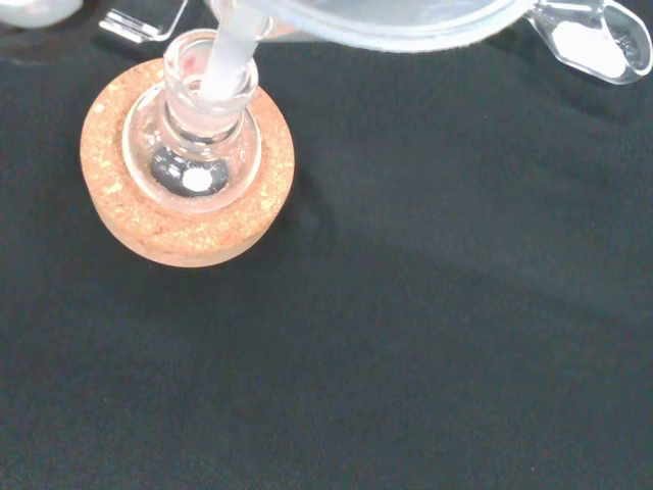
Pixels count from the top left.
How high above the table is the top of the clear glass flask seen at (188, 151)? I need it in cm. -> 9 centimetres.
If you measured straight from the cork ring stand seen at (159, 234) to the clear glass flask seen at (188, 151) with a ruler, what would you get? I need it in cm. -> 3 centimetres.
